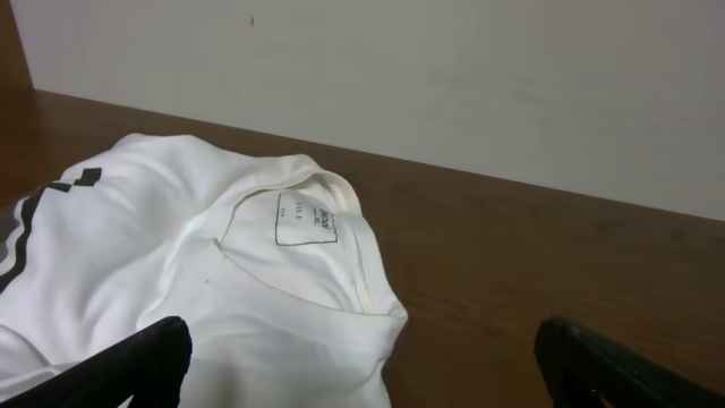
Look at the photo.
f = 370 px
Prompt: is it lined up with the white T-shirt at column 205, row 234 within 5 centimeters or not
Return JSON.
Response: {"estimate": false}

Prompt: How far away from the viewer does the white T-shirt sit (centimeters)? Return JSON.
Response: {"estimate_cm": 23.5}

